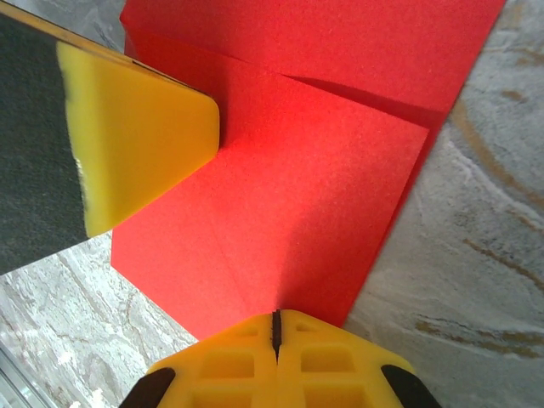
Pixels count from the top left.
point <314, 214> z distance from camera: 8.1 centimeters
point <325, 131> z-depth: 7.4 centimeters
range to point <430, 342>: 7.3 centimeters
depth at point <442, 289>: 6.9 centimeters
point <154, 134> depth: 6.9 centimeters
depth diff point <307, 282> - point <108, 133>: 2.6 centimeters
